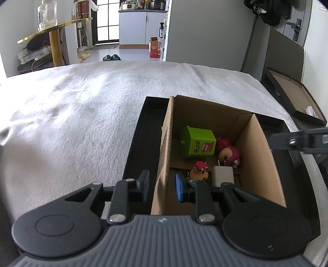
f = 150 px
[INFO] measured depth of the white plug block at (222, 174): 22.9 cm
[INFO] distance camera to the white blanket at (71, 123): 32.2 cm
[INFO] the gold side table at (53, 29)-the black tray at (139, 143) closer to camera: the black tray
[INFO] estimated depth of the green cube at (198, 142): 23.7 cm
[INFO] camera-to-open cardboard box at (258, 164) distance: 20.1 cm
